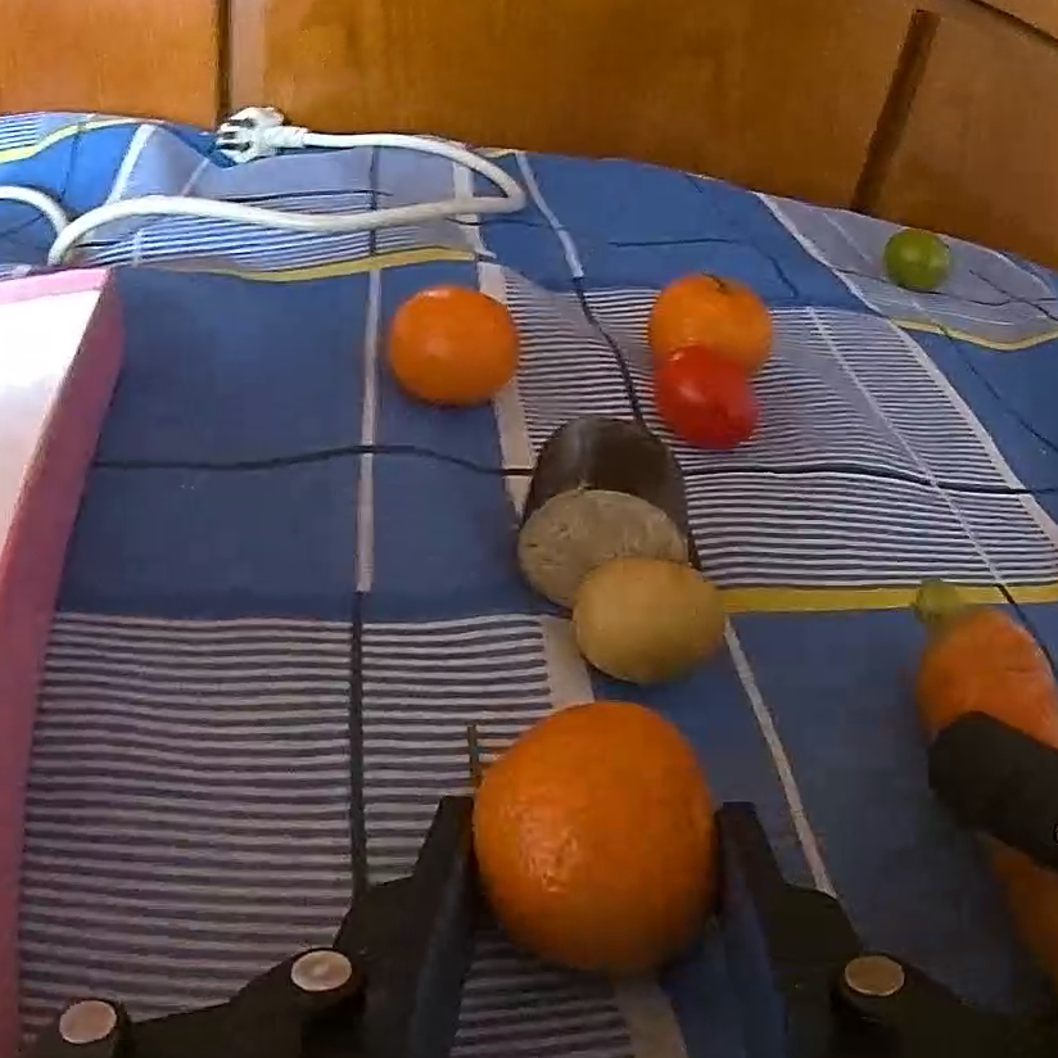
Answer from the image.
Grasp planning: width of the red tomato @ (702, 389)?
0.028 m
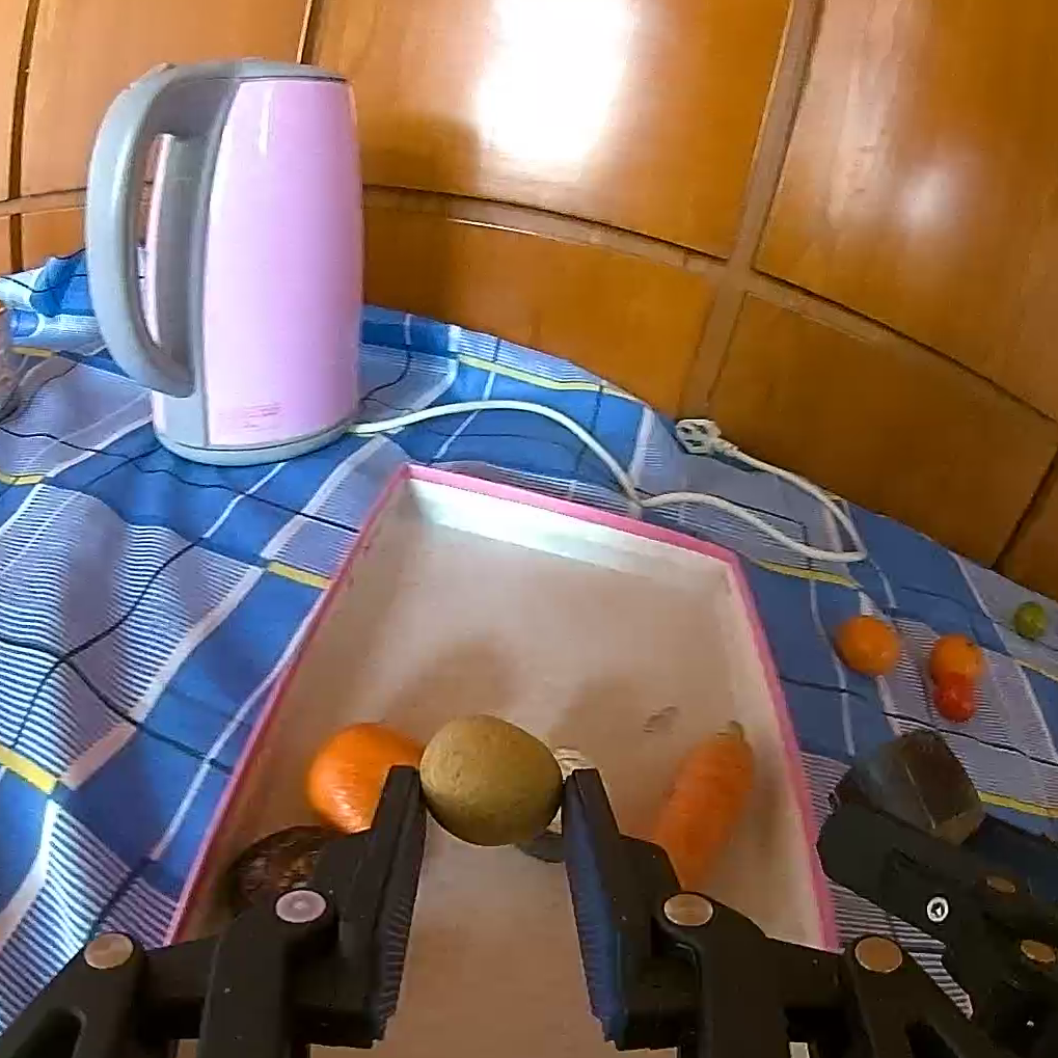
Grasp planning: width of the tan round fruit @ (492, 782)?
0.026 m
